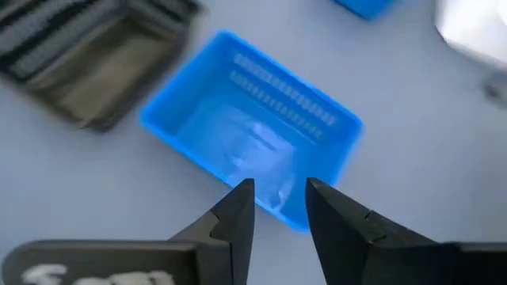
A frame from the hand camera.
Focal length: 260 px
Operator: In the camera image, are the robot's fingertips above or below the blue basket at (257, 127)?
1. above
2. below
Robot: 2
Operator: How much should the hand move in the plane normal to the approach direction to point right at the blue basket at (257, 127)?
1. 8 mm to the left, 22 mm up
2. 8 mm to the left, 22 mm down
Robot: 2
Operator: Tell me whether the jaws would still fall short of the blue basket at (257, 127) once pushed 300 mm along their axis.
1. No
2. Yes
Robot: 1
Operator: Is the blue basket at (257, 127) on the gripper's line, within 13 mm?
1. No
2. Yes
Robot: 1
